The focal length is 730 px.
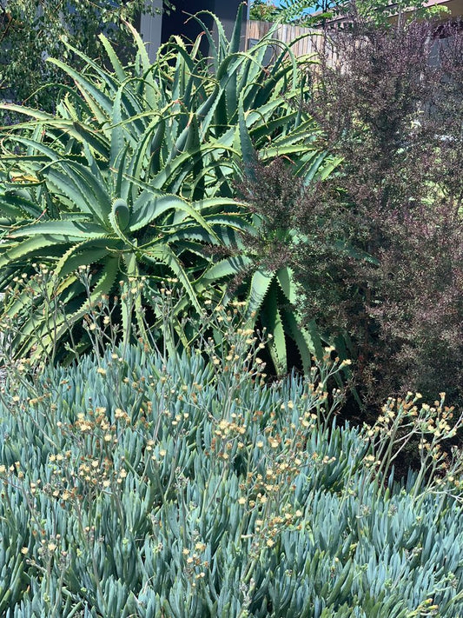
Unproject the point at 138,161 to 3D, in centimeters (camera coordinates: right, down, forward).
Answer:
(-53, -84, 413)

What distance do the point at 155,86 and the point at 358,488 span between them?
11.8 ft

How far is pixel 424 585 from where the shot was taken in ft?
6.14

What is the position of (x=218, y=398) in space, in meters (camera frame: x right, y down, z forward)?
(-0.05, 0.37, 2.98)

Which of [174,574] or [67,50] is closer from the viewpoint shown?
[174,574]

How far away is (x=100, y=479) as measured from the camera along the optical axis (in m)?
2.16

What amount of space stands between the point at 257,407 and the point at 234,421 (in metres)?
0.34

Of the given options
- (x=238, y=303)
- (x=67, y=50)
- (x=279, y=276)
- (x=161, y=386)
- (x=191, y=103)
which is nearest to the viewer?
(x=161, y=386)

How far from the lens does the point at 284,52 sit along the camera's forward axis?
5.18 metres

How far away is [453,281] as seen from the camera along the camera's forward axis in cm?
301

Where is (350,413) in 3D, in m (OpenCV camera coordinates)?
(0.61, 0.54, 3.75)

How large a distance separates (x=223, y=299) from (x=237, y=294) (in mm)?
154

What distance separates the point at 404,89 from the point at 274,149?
1005 mm

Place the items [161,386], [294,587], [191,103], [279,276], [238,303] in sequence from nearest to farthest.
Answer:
[294,587] → [161,386] → [238,303] → [279,276] → [191,103]

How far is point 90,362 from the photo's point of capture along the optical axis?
312 cm

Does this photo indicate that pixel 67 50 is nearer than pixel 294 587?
No

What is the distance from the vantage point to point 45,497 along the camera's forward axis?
6.78 ft

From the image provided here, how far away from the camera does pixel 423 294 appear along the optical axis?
3078 mm

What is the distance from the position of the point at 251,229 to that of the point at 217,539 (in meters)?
2.17

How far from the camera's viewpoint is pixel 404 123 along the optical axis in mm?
3547

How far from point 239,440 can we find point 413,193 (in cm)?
169

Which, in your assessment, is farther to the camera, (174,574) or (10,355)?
(10,355)

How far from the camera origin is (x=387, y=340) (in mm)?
3316
